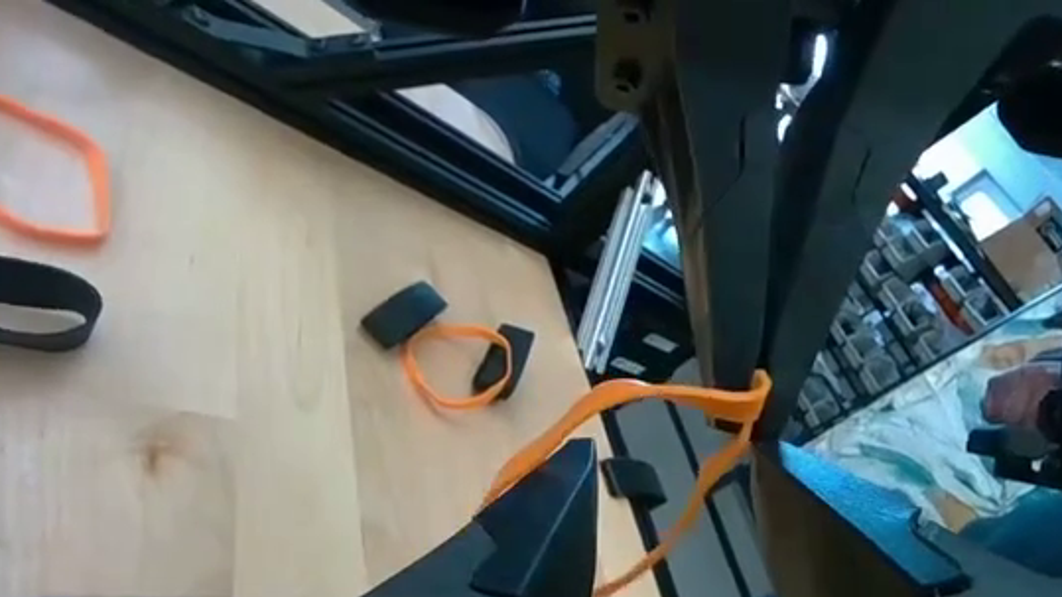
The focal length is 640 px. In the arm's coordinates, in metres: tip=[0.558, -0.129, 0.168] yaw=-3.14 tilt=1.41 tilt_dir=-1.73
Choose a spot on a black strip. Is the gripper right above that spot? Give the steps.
Black strip: at (24, 284)
Spot straight below the gripper: (673, 472)
Error right in the image: about -0.129 m
Error up in the image: about 0.093 m
Image right, in the arm's axes = (cos(yaw), sin(yaw)) = (cos(-3.14), sin(-3.14)) = (-1.000, -0.002)
Image up, in the arm's axes = (-sin(yaw), cos(yaw)) = (0.002, -1.000)
Move = error right * image right + error up * image up = -0.129 * (-1.000, -0.002) + 0.093 * (0.002, -1.000) = (0.129, -0.093) m
Goal = tip + move = (0.558, -0.129) + (0.129, -0.093) = (0.687, -0.222) m
Distance to move = sqrt(0.129^2 + (-0.093)^2) = 0.159 m
Lined up (within 0.02 m)? 0.159 >= 0.02, so no
